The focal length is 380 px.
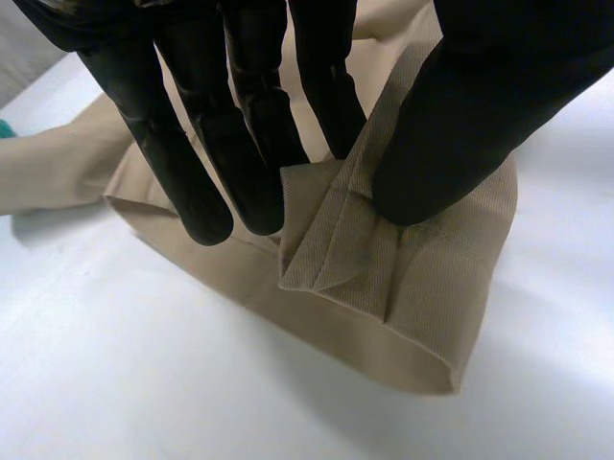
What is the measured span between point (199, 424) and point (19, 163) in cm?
22.8

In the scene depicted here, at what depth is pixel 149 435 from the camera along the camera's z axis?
15.8 cm

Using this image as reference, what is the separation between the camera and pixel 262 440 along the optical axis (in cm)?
14.1

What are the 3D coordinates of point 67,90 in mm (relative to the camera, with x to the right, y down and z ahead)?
(-322, -192, 500)

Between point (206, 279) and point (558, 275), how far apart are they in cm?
16.0

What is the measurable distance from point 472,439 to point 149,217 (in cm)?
21.2

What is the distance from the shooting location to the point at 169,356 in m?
0.177

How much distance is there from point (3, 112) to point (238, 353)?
0.677 metres

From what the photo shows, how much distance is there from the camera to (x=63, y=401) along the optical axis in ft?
0.609

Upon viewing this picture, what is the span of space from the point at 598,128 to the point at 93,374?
0.277 metres

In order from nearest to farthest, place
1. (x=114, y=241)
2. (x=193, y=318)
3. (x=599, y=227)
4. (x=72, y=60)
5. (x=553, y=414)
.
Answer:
(x=553, y=414), (x=599, y=227), (x=193, y=318), (x=114, y=241), (x=72, y=60)

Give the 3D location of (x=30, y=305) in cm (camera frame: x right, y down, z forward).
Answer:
(-17.9, 4.7, 24.1)

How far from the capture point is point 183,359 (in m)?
0.173

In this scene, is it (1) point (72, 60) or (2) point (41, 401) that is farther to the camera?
(1) point (72, 60)

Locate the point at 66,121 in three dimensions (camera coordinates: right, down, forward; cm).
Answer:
(-27.2, -12.7, 42.1)

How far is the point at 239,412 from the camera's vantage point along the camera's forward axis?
5.92 inches

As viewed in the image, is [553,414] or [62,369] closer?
[553,414]

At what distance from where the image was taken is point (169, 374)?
172 millimetres

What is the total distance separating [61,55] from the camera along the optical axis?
2.159 ft

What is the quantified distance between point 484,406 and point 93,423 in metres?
0.167

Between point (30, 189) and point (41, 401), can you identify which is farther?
point (30, 189)

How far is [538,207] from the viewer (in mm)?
165

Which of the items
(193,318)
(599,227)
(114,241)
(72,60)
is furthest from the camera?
(72,60)
